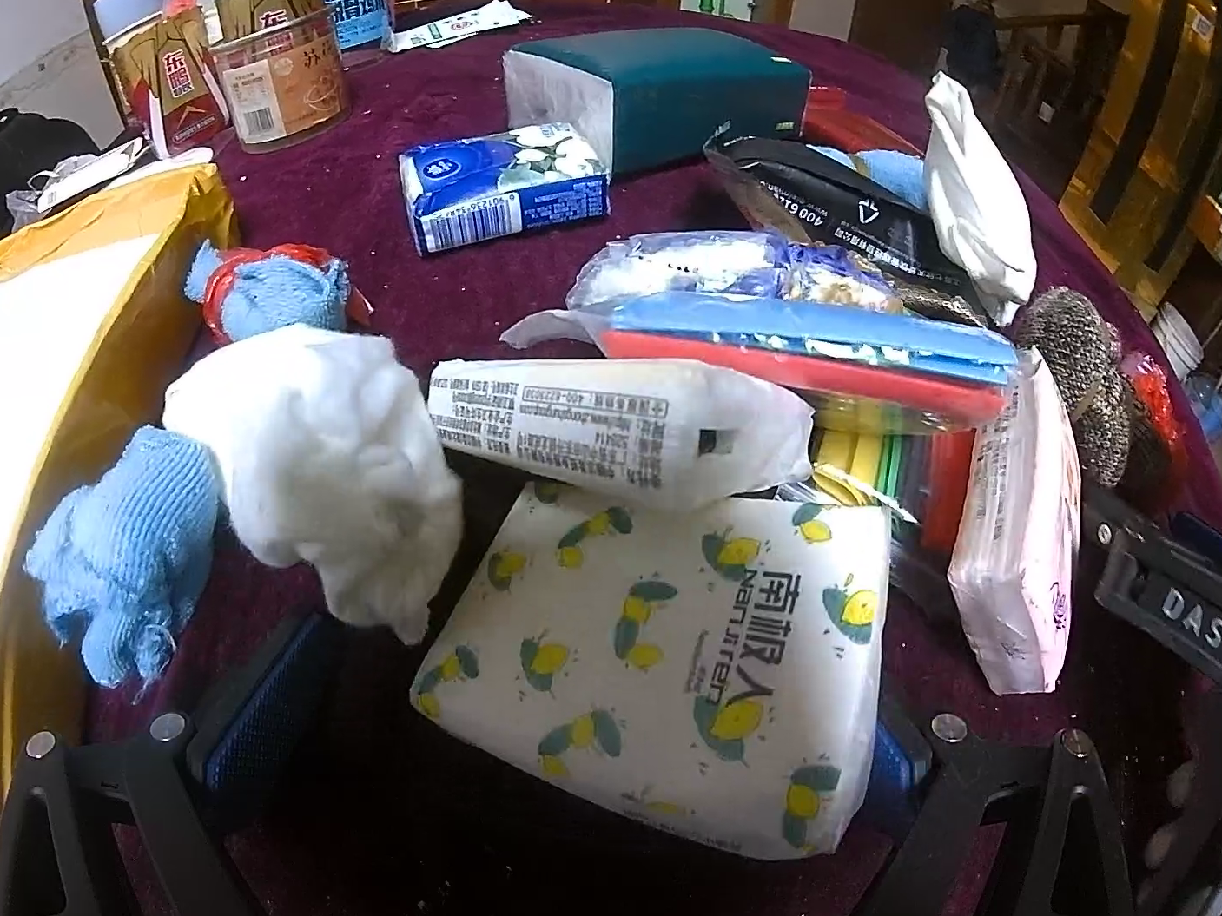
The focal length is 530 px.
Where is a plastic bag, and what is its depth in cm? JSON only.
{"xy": [655, 431], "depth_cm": 8.4}
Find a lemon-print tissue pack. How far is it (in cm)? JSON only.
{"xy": [679, 670], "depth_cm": 7.8}
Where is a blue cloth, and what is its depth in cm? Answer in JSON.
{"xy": [120, 561], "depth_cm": 7.6}
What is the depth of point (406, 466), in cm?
9.0
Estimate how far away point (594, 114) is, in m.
0.187
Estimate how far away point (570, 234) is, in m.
0.190
